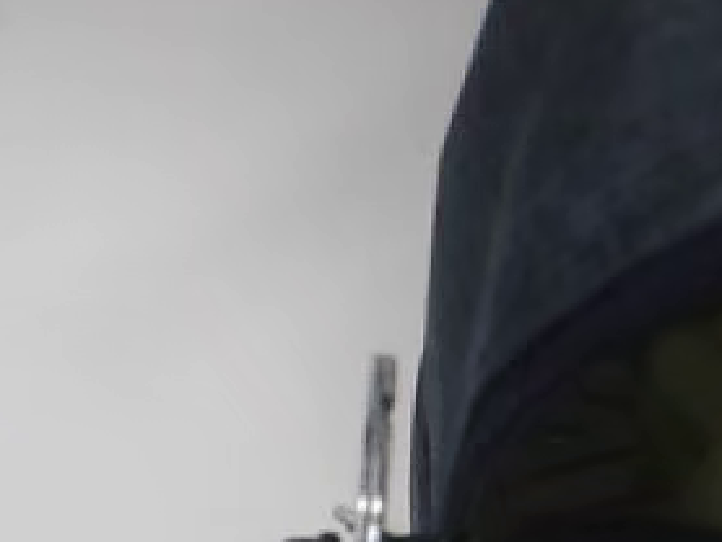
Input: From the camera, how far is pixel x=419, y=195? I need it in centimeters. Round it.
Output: 32 cm
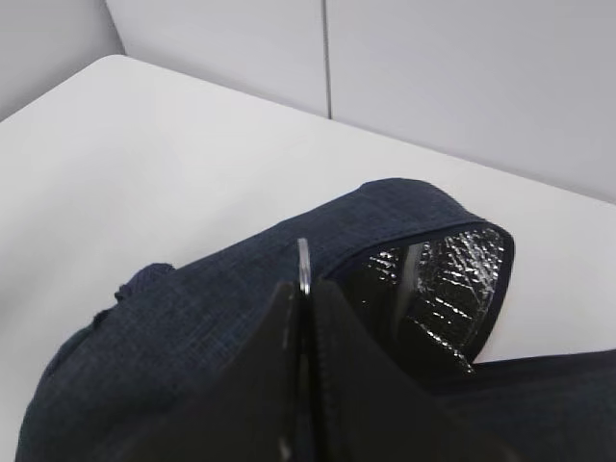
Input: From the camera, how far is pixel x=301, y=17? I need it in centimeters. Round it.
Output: 51 cm
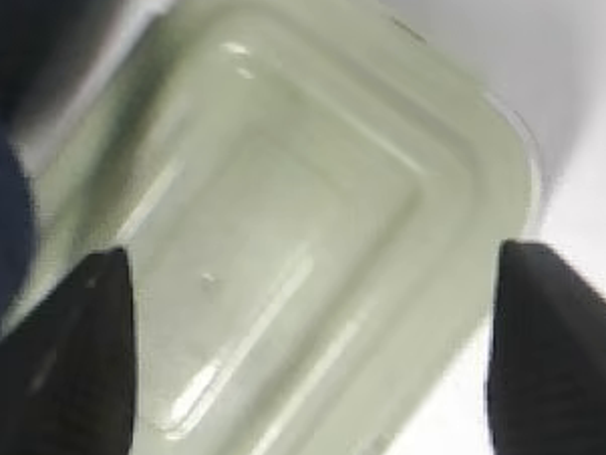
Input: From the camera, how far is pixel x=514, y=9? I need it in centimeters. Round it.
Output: 28 cm
